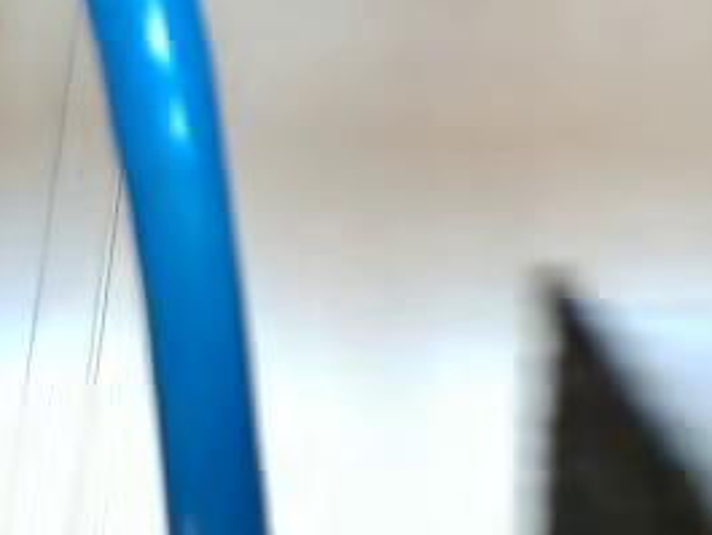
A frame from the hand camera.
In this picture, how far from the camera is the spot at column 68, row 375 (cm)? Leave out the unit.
171

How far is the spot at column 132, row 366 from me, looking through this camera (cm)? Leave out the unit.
173

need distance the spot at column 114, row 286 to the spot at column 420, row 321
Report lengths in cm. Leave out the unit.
33

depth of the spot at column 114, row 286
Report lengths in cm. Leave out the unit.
175

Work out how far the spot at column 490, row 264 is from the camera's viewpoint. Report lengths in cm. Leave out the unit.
174

